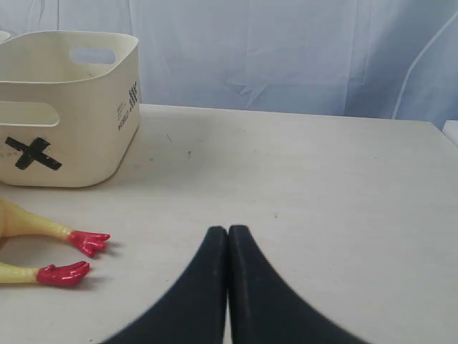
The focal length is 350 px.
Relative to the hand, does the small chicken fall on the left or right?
left
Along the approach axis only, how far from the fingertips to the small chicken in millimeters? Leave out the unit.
220
